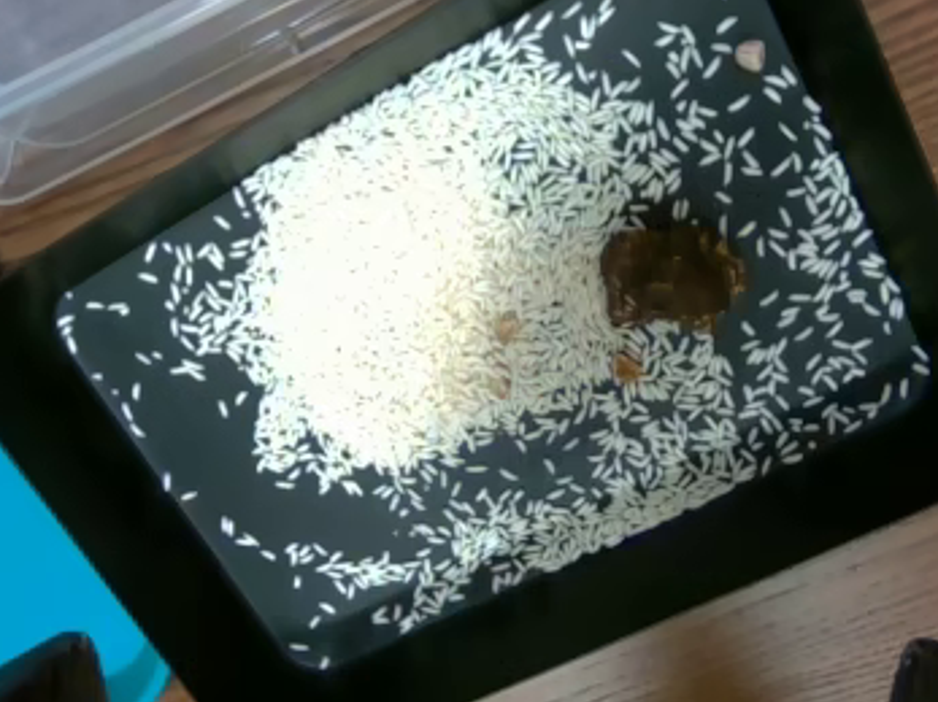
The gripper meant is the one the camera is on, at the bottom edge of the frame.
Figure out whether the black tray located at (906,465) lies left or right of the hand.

right

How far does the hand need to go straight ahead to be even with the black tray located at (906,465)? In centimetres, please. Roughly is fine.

17

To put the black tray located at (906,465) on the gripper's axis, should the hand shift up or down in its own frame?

down

